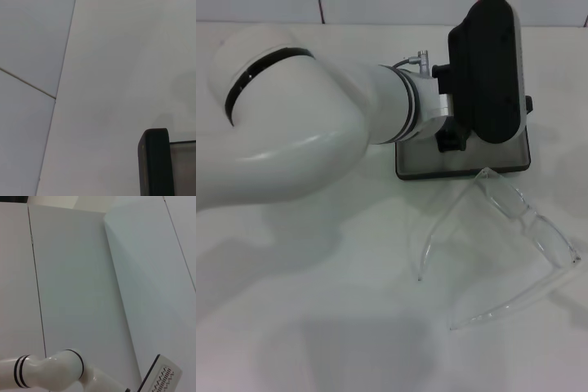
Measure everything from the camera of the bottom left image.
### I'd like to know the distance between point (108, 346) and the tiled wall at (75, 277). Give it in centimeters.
33.6cm.

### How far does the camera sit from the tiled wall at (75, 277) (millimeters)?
1116mm.

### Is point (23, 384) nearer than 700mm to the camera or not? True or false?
True.

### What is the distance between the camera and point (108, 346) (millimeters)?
1058mm.

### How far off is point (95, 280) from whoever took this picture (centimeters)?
114.9cm.

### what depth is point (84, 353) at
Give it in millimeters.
1010mm.

